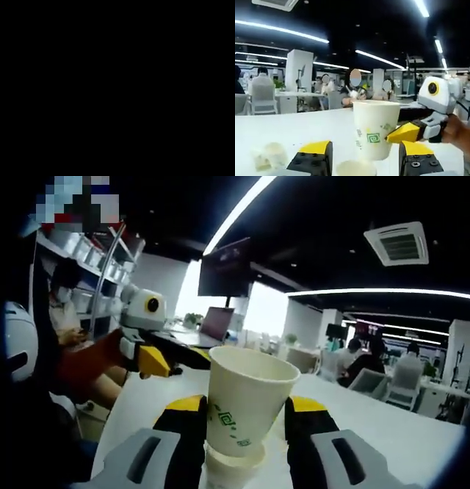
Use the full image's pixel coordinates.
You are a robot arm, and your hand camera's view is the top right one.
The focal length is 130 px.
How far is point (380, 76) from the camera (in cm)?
554.3
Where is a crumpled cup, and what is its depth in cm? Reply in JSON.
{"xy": [268, 155], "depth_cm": 22.1}
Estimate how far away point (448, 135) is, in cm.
23.1
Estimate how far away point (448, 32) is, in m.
3.061
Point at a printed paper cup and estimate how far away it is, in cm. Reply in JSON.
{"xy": [374, 128], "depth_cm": 15.7}
